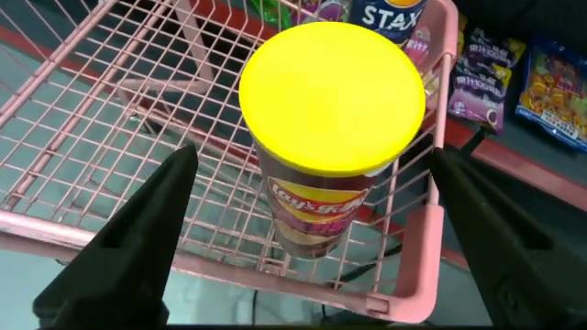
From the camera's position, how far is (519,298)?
0.079m

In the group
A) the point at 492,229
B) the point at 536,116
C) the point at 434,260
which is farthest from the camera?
the point at 536,116

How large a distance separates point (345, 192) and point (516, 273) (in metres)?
0.066

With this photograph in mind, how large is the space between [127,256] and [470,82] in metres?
0.641

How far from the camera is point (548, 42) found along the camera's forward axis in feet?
2.056

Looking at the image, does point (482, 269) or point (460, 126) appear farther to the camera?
point (460, 126)

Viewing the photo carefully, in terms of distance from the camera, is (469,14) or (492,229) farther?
(469,14)

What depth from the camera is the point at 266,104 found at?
0.118m

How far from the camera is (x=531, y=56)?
0.598 metres

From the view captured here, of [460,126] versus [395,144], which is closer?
[395,144]

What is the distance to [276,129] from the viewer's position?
0.376 feet

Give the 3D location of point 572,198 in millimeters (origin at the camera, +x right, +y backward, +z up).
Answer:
(544, -579, -52)

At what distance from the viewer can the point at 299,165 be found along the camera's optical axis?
4.35 inches

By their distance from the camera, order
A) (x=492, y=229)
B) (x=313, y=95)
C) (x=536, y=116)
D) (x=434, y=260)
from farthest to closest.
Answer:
(x=536, y=116) → (x=434, y=260) → (x=313, y=95) → (x=492, y=229)

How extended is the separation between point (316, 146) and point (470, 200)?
56 mm

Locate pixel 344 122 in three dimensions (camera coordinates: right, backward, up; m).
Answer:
(0.020, -0.116, 0.019)

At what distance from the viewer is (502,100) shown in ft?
1.849

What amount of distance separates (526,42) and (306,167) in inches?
29.97

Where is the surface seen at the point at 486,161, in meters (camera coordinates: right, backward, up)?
(0.370, -0.570, 0.019)

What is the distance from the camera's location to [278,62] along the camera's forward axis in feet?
0.413

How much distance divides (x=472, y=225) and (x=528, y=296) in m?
0.027

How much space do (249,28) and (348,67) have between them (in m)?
0.472

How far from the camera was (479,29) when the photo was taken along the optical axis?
63.1 cm
